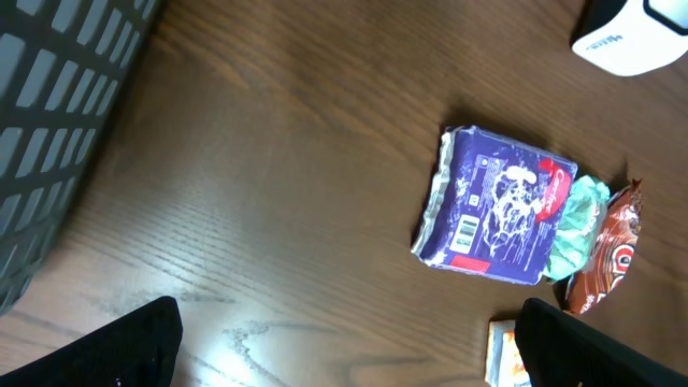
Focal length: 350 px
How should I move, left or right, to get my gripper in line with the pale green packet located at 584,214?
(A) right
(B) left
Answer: (A) right
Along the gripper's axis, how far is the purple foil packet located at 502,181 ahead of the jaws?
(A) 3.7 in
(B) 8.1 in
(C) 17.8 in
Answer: (B) 8.1 in
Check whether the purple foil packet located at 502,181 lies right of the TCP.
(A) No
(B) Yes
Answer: (B) Yes
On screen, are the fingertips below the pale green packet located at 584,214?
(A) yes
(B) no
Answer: (A) yes
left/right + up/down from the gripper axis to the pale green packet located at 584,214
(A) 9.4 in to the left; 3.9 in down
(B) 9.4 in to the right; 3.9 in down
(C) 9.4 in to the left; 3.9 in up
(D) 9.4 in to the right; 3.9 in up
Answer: (B) 9.4 in to the right; 3.9 in down
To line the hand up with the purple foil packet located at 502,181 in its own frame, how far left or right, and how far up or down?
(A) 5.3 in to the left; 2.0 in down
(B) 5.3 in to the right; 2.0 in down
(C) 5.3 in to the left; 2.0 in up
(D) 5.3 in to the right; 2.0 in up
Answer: (B) 5.3 in to the right; 2.0 in down
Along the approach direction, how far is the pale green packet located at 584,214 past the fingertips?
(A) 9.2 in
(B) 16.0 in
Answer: (A) 9.2 in
